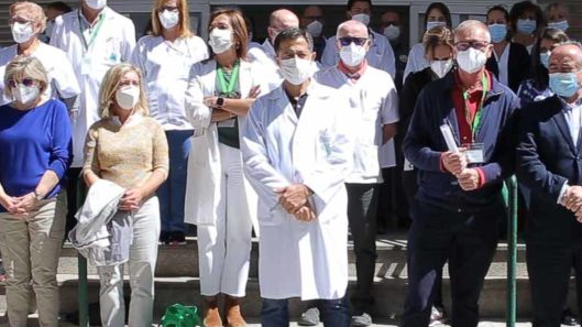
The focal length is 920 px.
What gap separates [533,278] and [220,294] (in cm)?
215

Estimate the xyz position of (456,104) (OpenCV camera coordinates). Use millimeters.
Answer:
(1010, -364, 5612)

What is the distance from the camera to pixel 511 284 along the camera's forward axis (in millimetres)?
6123

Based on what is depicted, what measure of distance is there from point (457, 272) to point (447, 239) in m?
0.23

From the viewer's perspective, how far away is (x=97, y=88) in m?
7.00

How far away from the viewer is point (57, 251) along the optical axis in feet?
20.6

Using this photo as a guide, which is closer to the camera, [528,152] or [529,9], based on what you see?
[528,152]

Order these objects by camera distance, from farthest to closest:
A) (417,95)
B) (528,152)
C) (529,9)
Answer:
(529,9)
(417,95)
(528,152)

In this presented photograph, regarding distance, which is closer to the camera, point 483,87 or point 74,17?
point 483,87

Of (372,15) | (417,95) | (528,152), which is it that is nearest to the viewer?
(528,152)

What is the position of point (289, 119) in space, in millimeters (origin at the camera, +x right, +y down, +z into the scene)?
(-5, -277, 5830)

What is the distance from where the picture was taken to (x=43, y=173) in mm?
6154

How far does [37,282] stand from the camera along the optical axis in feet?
20.3

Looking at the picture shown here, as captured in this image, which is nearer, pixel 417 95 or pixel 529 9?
pixel 417 95

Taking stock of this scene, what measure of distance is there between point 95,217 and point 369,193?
74.3 inches

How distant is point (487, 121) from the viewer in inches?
218

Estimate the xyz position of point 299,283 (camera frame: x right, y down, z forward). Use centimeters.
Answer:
(5, 73, 560)

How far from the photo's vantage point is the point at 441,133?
5.53 m

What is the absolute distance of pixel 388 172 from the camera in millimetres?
8065

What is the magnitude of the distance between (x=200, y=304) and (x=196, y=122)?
1.33 meters

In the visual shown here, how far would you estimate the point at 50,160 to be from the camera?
6.20 meters

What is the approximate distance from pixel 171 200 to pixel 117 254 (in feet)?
3.34

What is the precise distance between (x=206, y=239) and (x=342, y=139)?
1205 mm
